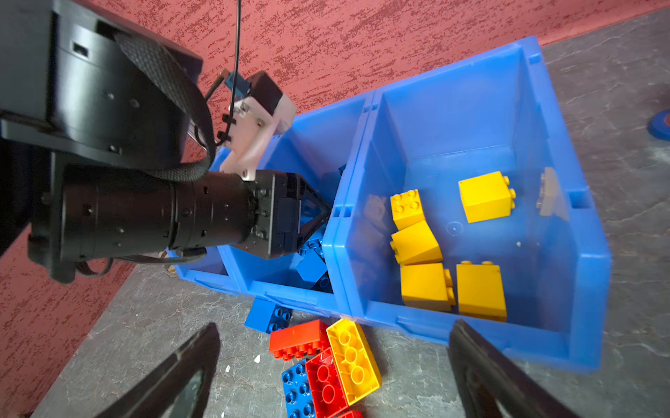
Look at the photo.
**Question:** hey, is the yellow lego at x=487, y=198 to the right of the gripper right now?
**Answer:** Yes.

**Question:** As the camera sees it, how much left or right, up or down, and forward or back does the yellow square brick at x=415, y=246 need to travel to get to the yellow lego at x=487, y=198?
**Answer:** 0.069 metres to the right / 0.045 metres up / 0.006 metres back.

